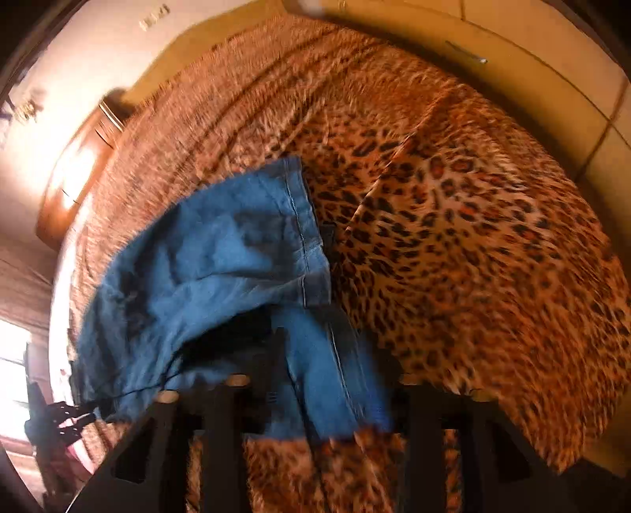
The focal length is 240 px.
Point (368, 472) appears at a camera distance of 14 cm.
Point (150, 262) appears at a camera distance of 23 cm.
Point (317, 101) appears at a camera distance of 30 cm.
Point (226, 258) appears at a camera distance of 21 cm.
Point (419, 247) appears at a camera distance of 19 cm.
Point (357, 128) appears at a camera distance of 26 cm.
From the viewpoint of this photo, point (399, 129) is 24 cm away.
